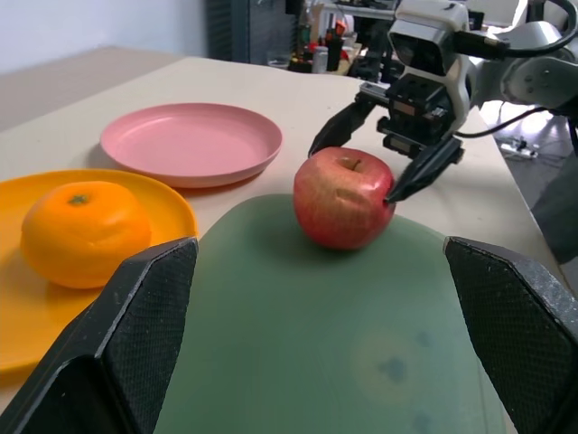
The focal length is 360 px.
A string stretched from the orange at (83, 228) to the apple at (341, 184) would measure 163 millimetres.
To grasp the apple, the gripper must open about 66 millimetres.
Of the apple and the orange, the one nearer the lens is the orange.
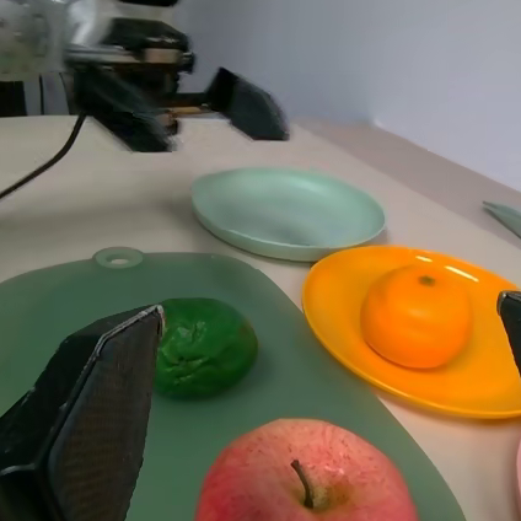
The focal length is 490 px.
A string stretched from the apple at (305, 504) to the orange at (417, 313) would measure 181 millimetres.
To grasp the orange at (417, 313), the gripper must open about 73 millimetres.
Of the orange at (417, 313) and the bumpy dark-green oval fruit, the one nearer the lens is the bumpy dark-green oval fruit.
